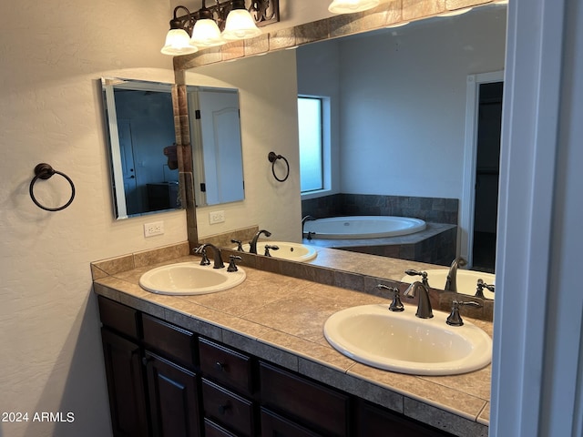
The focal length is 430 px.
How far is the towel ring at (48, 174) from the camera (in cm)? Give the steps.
Edges: (46, 163), (47, 211)
Real size ≈ 21.3 cm
Apparent size = sqrt((47 - 46)^2 + (211 - 163)^2) = 48 px
Distance = focal length * real size / apparent size = 430 * 21.3 / 48 = 190.8 cm
